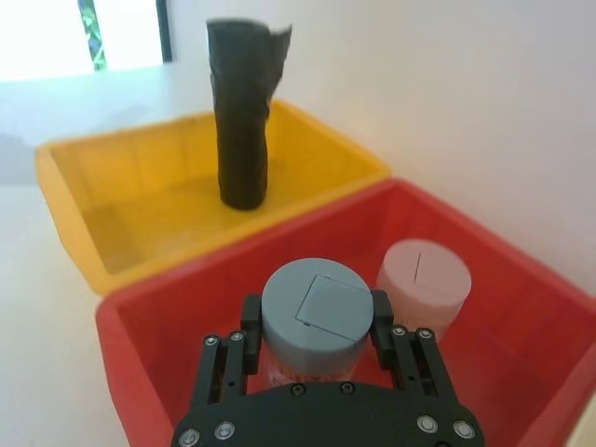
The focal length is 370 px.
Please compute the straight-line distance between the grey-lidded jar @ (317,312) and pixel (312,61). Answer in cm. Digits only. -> 39.4
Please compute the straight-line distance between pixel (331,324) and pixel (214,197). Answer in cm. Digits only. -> 30.1
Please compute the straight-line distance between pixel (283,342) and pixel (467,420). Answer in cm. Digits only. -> 7.1
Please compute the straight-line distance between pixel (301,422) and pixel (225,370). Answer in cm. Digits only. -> 4.4
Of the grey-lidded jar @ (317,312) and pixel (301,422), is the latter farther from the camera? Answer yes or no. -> no
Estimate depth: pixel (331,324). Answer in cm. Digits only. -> 15.3
